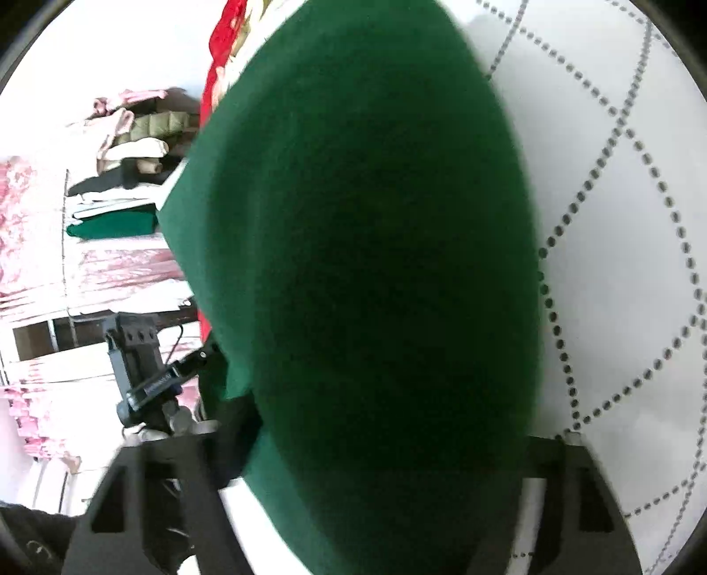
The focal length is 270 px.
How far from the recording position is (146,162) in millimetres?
873

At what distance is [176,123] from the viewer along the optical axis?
2.823 feet
